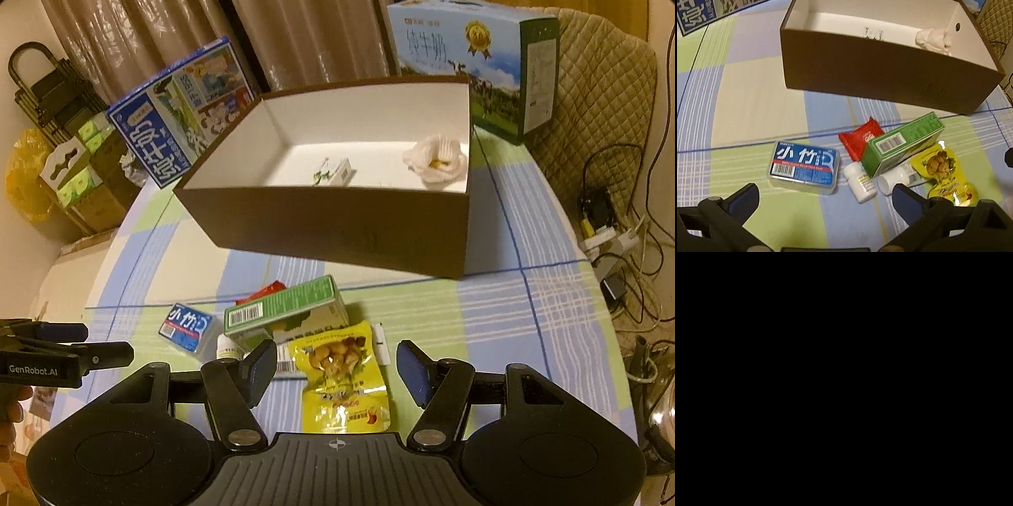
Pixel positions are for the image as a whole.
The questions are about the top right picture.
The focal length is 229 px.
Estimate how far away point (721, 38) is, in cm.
41.8
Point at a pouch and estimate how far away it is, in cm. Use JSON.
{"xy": [945, 172], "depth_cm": 28.2}
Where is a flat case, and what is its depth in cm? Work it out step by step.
Position in the image: (805, 168)
Opposite edges: (771, 162), (837, 172)
Size in pixels = √((837 - 771)² + (172 - 162)²) = 67 px
Real size ≈ 8.1 cm
Depth = focal length · real size / size in pixels = 229 · 8.1 / 67 = 27.7 cm
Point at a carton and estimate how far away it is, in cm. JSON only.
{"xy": [902, 148], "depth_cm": 26.2}
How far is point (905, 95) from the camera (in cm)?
34.2
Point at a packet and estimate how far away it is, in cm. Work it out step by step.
Position in the image: (859, 139)
Opposite edges: (846, 149), (881, 128)
Size in pixels = √((881 - 846)² + (149 - 128)²) = 41 px
Real size ≈ 5.9 cm
Depth = focal length · real size / size in pixels = 229 · 5.9 / 41 = 33.0 cm
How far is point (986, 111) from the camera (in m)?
0.37
